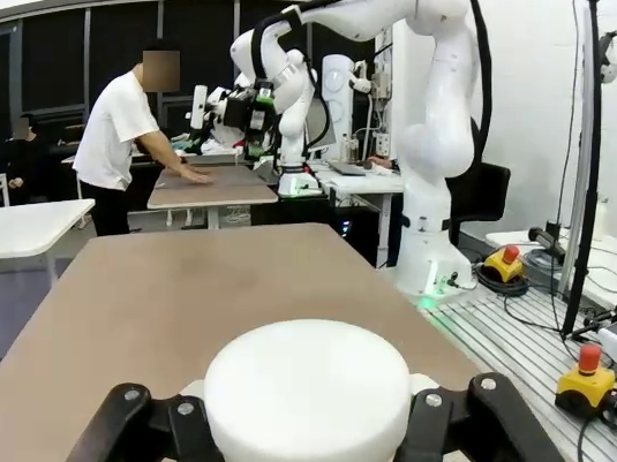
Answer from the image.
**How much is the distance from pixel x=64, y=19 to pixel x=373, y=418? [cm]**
503.3

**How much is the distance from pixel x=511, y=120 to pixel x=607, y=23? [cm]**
121.8

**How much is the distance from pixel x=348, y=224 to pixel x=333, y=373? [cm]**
282.4

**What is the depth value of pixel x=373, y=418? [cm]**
9.2

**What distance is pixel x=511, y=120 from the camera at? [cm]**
306.2

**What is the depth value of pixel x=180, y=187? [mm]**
2166

